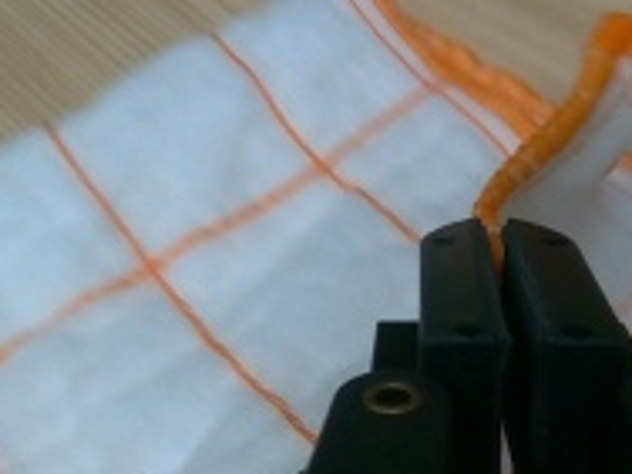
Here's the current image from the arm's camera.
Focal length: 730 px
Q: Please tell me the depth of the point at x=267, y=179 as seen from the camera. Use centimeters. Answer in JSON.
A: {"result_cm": 16.6}
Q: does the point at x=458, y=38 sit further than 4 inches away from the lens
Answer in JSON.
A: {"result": true}
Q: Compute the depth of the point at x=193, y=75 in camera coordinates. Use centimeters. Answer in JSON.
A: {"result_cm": 17.6}
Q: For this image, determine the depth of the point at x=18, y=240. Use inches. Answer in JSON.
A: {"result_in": 6.3}
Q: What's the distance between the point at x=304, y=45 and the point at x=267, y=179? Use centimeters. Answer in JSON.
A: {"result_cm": 3.8}
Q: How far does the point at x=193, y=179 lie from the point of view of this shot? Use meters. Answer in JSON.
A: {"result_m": 0.165}
